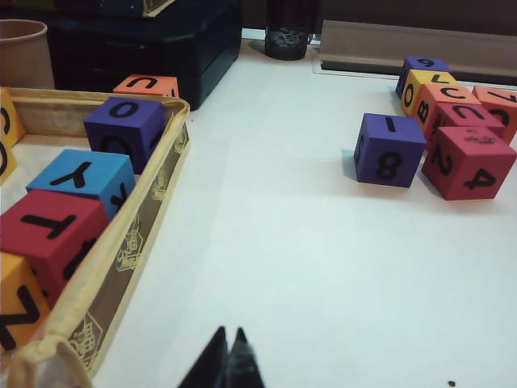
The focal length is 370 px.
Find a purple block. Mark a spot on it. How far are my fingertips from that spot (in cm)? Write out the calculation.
Where the fingertips would meet: at (229, 342), depth ≈ 9.5 cm
Purple block: at (390, 147), depth ≈ 33.1 cm
Ahead = object depth - fingertip depth = 33.1 - 9.5 = 23.6 cm
Right of the fingertips ≈ 12.2 cm
Down from the fingertips ≈ -8.1 cm
Straight-line distance = √(ahead² + right² + down²) = √(23.6² + 12.2² + (-8.1)²) = 27.8 cm
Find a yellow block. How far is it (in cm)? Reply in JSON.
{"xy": [417, 77], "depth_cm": 45.6}
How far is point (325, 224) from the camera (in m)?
0.306
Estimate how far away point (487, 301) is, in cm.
25.4
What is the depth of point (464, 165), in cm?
32.0
